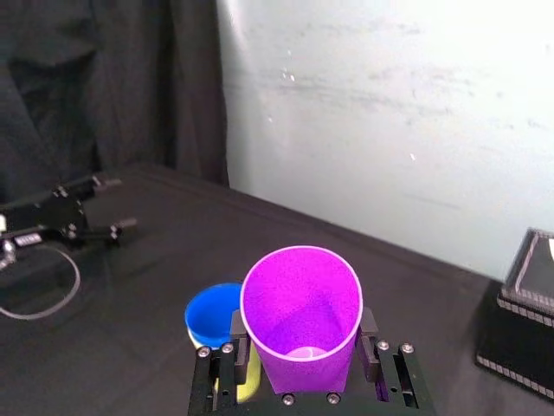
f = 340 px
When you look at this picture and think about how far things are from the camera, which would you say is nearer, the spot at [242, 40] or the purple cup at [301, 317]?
the purple cup at [301, 317]

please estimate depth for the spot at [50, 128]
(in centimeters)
73.5 cm

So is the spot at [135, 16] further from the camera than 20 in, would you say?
yes

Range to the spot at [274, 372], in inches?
6.3 in

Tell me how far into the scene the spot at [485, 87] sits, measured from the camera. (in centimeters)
57.3 cm

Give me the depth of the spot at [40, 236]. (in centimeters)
37.4 cm

